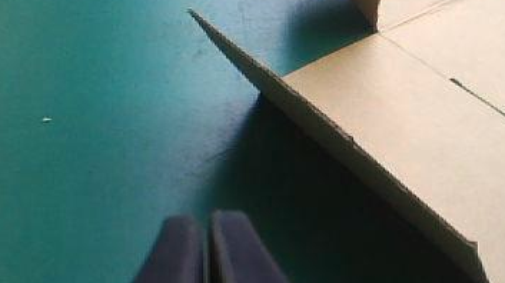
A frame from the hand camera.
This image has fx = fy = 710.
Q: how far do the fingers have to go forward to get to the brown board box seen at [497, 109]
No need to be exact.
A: about 0.28 m
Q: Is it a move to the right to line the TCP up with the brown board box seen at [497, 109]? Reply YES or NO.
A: YES
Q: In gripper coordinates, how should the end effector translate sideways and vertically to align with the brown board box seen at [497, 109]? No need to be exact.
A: right by 0.17 m, down by 0.09 m
